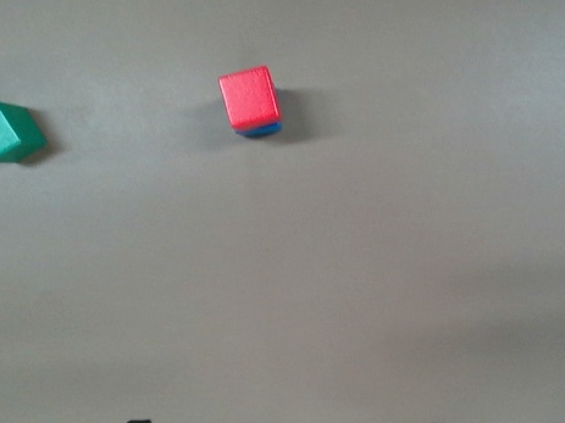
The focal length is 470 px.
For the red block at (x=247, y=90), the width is 5 cm.
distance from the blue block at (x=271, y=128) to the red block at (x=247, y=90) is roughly 7 cm
